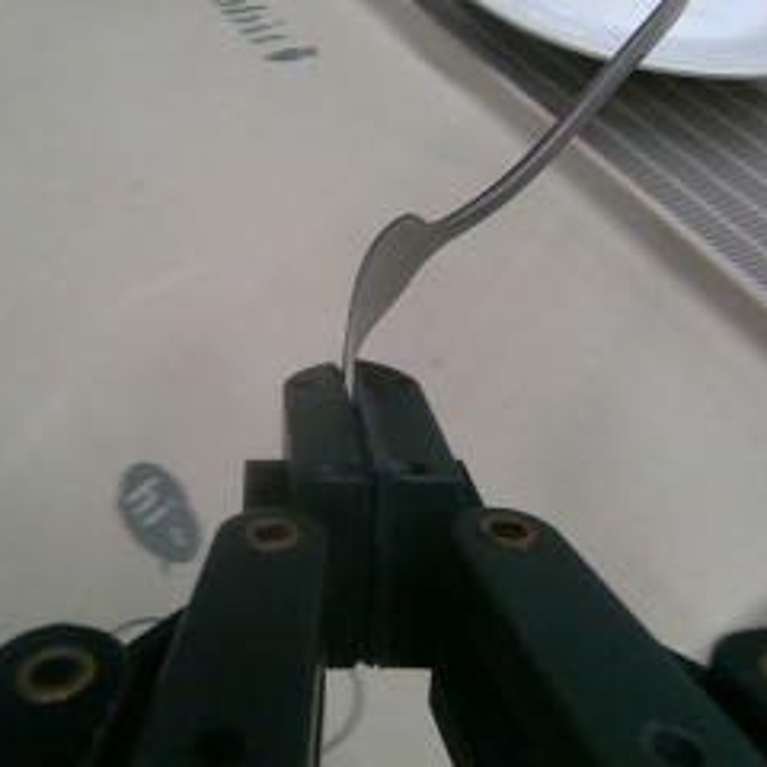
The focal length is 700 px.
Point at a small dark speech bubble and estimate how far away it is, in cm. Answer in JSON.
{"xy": [158, 519], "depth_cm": 19.3}
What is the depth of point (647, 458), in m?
0.195
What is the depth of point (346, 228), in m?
0.237
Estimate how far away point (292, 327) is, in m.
0.220
